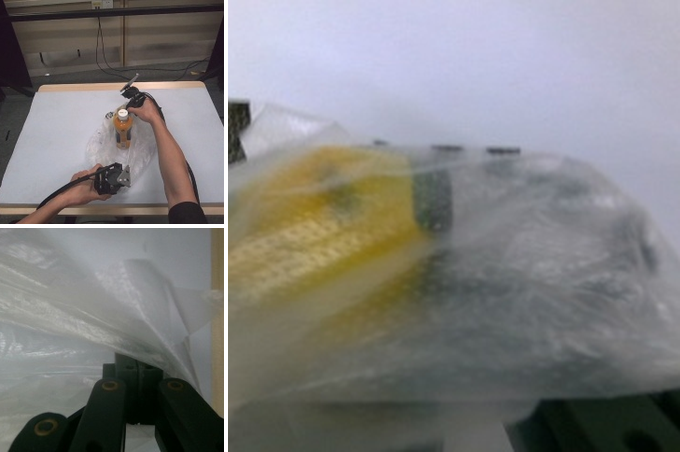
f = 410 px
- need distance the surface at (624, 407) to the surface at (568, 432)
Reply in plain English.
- The surface at (624, 407) and the surface at (568, 432) are 0.9 cm apart.
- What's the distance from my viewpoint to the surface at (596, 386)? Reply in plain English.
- The distance from the camera to the surface at (596, 386) is 5.9 cm.
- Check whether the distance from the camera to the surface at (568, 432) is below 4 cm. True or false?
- false
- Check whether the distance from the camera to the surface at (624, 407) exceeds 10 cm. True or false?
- false
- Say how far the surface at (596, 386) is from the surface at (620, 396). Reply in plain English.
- The actual distance between the surface at (596, 386) and the surface at (620, 396) is close to 0.3 cm.
